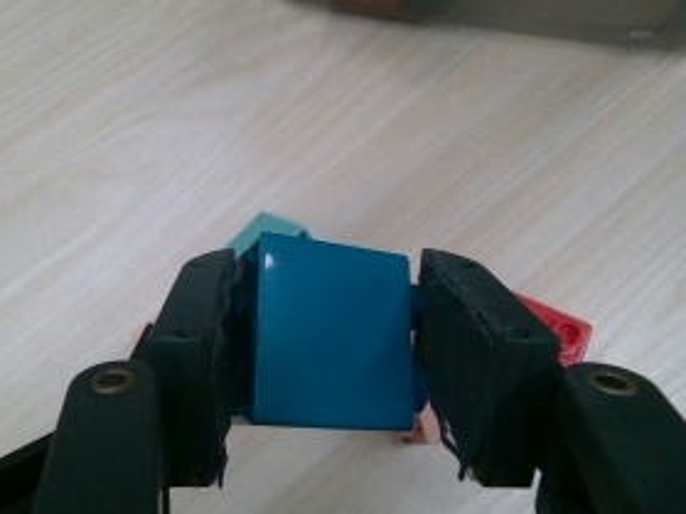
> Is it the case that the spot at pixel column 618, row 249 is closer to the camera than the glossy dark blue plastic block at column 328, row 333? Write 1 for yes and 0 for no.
0
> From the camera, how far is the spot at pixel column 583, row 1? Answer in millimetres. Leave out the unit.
233
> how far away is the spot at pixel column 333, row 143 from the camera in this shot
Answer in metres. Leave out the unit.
0.217
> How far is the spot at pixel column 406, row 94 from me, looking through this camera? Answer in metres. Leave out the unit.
0.226
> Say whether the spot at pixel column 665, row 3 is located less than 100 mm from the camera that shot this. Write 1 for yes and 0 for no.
0
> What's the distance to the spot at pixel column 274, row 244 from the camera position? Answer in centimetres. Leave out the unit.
9.6
